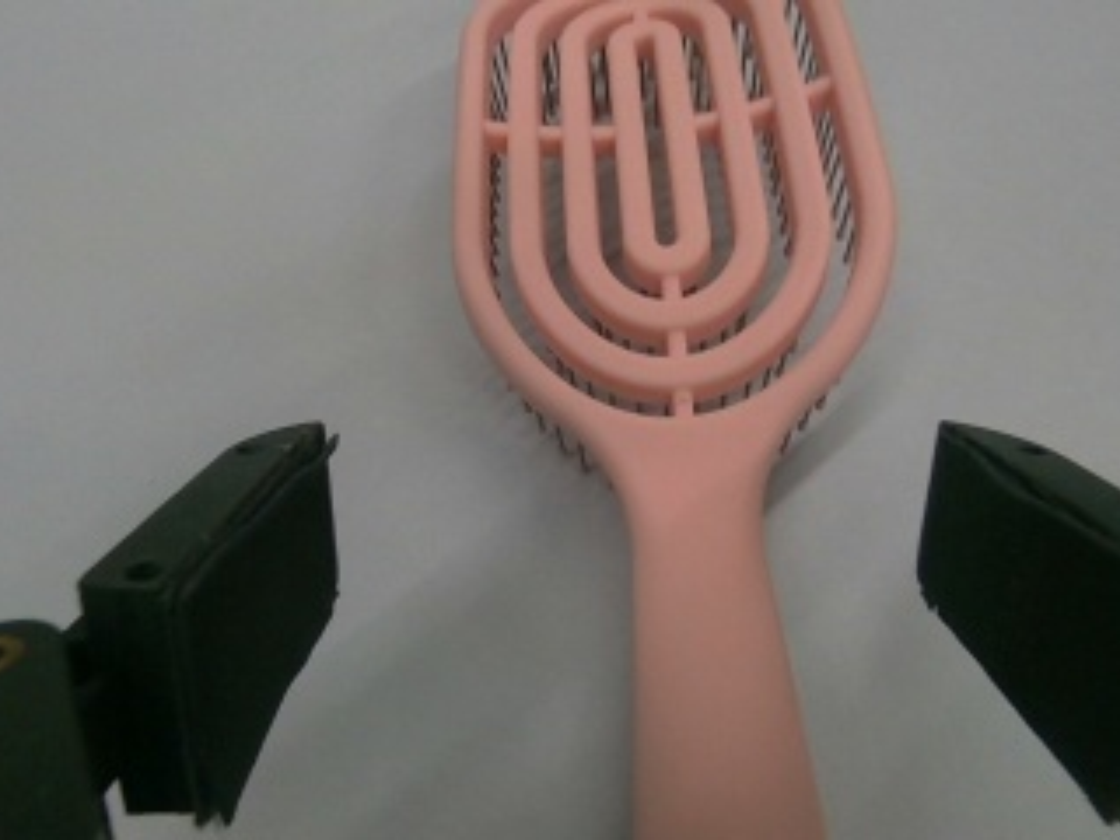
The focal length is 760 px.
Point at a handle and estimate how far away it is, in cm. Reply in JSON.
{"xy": [726, 785], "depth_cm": 9.6}
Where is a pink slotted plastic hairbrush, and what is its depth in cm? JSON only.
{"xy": [677, 204], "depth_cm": 12.9}
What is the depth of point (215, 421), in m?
0.150
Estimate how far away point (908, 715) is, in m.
0.124
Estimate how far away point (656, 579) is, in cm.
10.9
